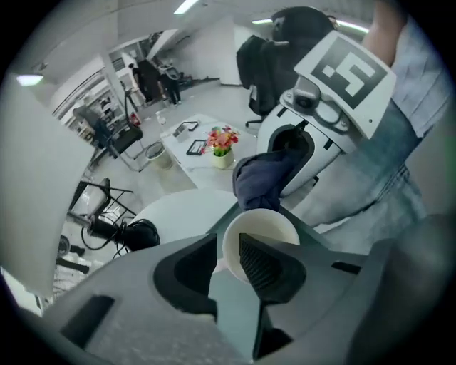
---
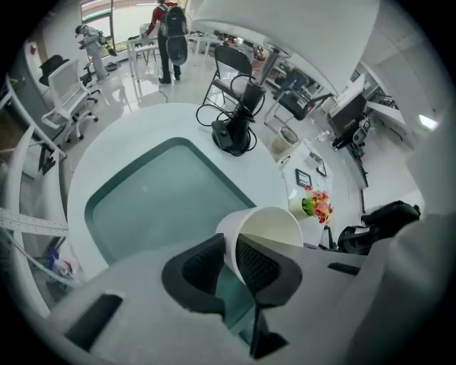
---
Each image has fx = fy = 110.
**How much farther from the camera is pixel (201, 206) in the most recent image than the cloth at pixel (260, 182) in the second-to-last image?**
0.058 m

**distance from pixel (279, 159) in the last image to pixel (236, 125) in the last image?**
around 1.217 m

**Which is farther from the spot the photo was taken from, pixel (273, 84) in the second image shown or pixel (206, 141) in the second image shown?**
pixel (273, 84) in the second image shown

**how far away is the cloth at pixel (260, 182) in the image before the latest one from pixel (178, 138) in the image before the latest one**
around 0.816 m

